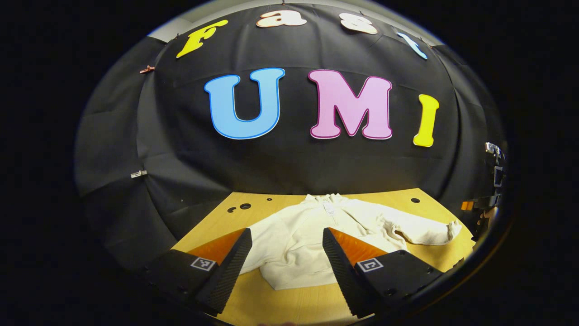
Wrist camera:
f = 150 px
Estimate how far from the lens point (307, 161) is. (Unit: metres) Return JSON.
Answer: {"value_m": 0.599}
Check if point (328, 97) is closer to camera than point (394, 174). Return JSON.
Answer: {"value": true}
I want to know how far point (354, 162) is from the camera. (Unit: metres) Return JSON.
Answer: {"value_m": 0.579}
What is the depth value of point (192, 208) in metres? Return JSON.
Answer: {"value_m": 0.674}
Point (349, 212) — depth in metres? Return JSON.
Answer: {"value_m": 0.525}
